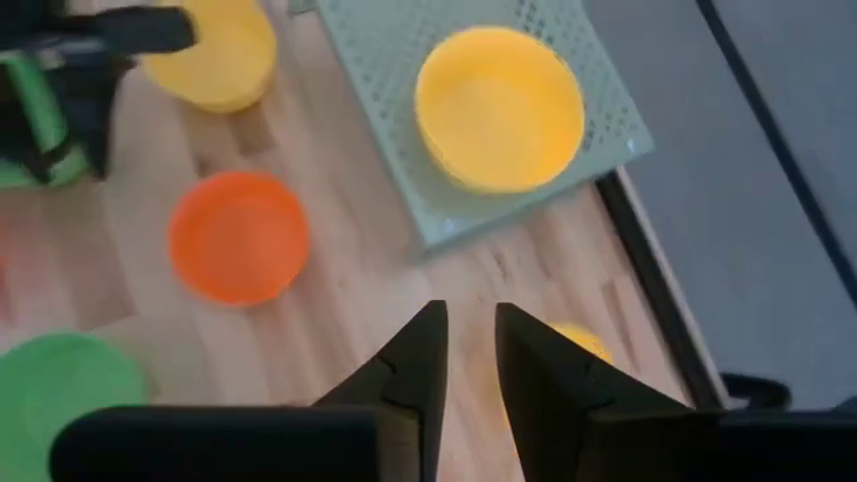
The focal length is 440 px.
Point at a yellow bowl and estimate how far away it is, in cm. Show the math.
Location: (501, 115)
Opposite edges: (417, 109), (583, 109)
Apparent size = 583 - 417 = 166 px
True size: about 12.0 cm
Depth = focal length * true size / apparent size = 440 * 12.0 / 166 = 31.8 cm
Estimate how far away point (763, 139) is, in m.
1.637
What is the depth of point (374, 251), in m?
0.448
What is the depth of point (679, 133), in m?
1.578
